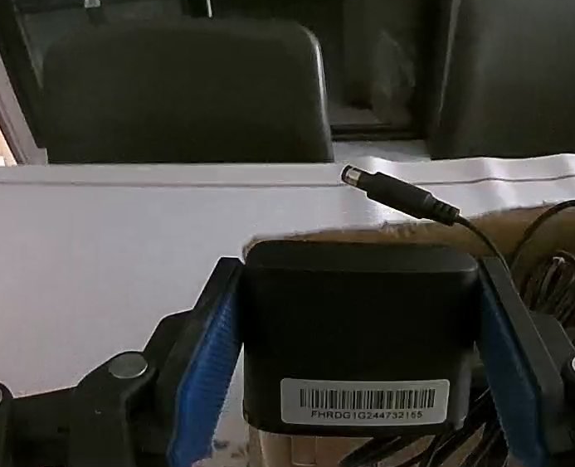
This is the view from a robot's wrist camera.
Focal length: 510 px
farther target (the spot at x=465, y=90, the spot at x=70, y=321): the spot at x=465, y=90
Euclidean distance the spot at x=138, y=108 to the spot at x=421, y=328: 21.1 in
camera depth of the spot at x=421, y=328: 4.1 in
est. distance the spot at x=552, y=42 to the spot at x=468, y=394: 25.7 in
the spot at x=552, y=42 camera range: 23.4 in
